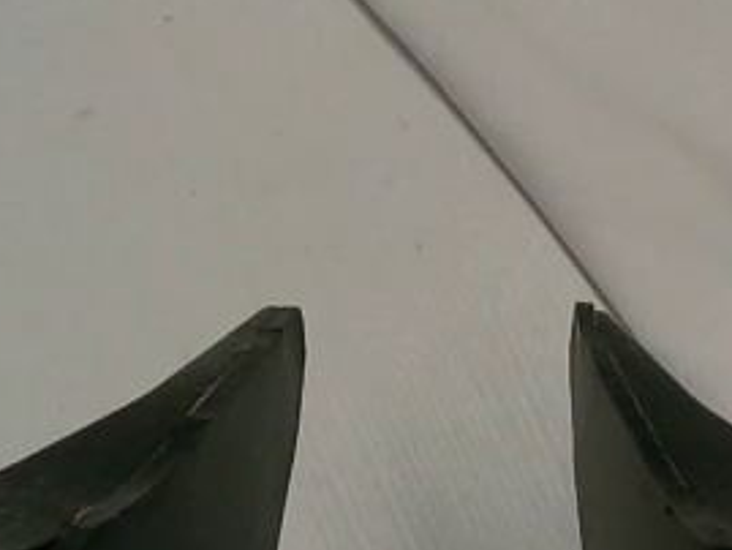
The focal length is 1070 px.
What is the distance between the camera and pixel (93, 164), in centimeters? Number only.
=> 38
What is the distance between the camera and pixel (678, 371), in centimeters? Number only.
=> 29
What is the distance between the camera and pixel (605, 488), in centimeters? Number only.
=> 11
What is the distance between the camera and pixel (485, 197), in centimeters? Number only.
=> 33
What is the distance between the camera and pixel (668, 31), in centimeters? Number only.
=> 31
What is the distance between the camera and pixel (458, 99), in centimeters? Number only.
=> 34
